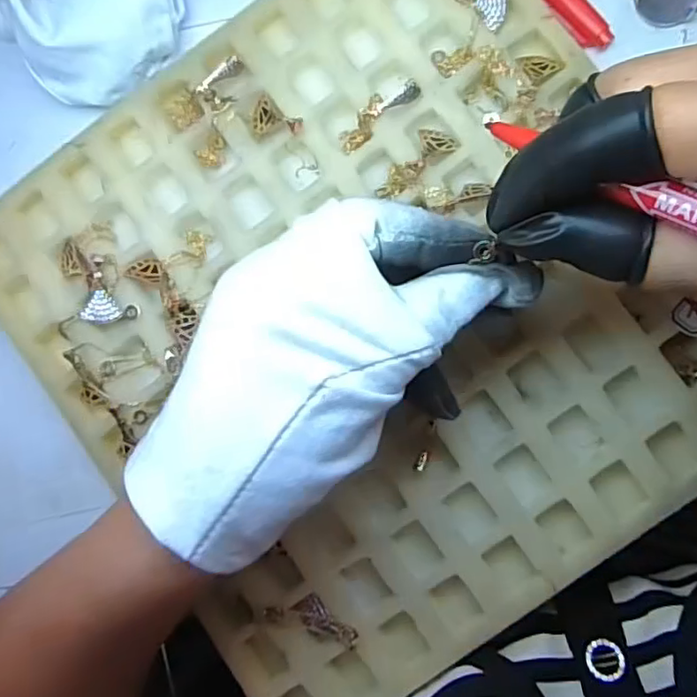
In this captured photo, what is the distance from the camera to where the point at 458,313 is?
17.3cm

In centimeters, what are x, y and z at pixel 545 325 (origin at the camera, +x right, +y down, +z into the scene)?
(7.6, -0.9, 22.5)

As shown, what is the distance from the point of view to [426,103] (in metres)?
0.232

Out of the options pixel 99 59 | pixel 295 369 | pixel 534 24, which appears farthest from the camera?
pixel 99 59

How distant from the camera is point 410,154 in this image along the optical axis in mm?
235

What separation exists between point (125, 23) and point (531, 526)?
0.259 metres

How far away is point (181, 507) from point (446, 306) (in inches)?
3.53

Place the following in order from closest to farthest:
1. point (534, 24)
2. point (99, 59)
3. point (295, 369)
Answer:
point (295, 369) → point (534, 24) → point (99, 59)

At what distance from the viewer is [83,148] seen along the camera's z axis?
10.00 inches

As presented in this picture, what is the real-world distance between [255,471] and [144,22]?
0.198 metres

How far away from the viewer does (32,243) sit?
0.261 meters

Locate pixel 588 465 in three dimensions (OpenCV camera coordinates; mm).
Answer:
(92, 44, 225)

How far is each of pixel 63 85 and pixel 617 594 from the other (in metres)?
0.320

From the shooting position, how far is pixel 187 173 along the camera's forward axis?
0.249 m

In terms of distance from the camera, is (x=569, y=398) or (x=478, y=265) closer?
(x=478, y=265)

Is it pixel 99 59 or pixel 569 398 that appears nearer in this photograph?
pixel 569 398

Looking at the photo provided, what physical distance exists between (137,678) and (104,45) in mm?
252

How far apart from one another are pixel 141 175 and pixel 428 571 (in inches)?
7.87

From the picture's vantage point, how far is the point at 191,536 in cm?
16.3

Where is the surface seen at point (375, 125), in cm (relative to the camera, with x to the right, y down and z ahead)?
(1.1, -9.0, 23.5)

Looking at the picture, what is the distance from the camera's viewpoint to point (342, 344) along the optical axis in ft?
0.531

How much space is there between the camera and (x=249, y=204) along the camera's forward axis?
0.846ft
